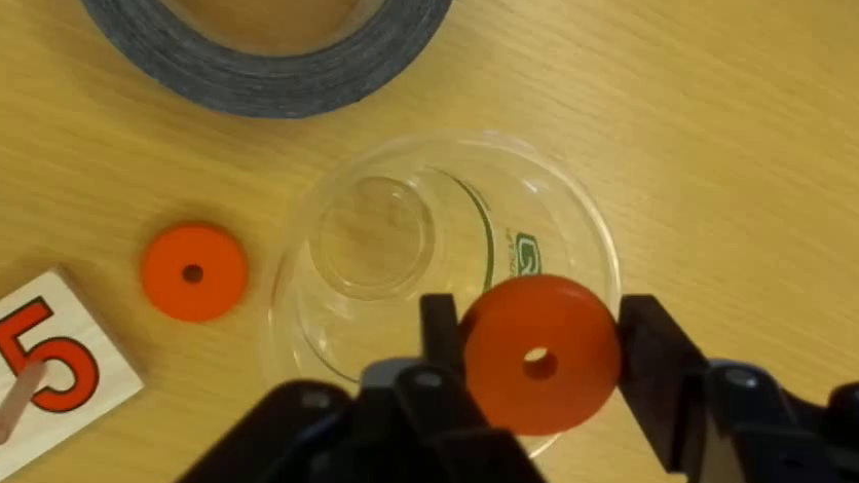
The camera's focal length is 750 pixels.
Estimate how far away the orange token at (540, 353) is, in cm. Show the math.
Actual size ≈ 3.6 cm
Endpoints: (531, 275), (551, 434)
Size in pixels = sqrt((551 - 531)^2 + (434 - 275)^2) = 160 px
Depth = focal length * actual size / size in pixels = 750 * 3.6 / 160 = 16.9 cm
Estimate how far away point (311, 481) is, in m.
0.110
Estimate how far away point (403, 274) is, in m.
0.298
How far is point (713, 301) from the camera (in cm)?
33.3
